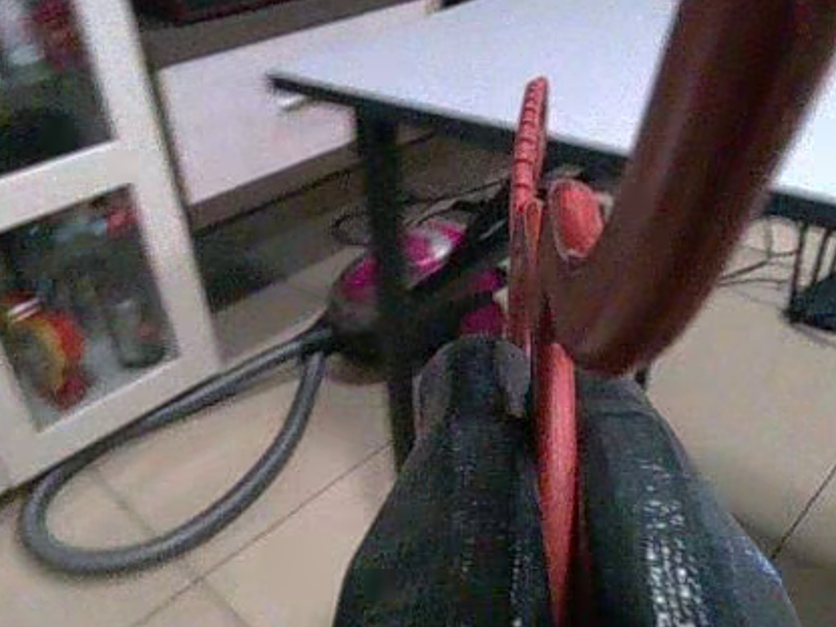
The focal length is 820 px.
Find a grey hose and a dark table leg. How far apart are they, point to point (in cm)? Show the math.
Grey hose: pixel (310, 346), depth ≈ 130.2 cm
Dark table leg: pixel (376, 135), depth ≈ 61.0 cm
Difference across the image ≈ 26.2 cm
Depth difference = 130.2 - 61.0 = 69.2 cm
Distance = √(difference across the image² + depth difference²) = √(26.2² + 69.2²) = 74.0 cm
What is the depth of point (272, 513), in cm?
108.4
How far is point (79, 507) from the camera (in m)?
1.092
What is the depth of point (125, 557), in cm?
100.2
